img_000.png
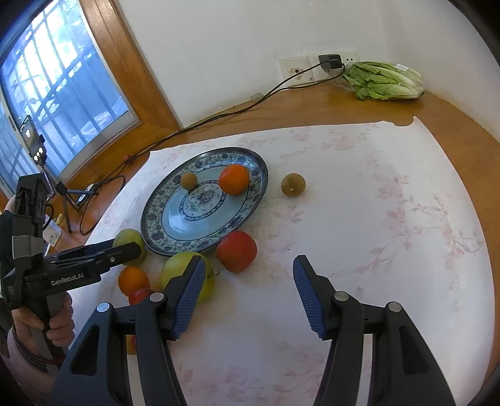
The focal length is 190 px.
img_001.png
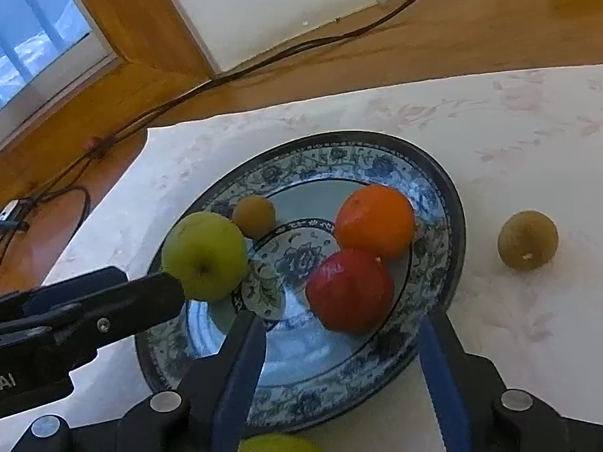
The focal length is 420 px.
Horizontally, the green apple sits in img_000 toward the left.
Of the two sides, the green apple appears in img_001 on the left.
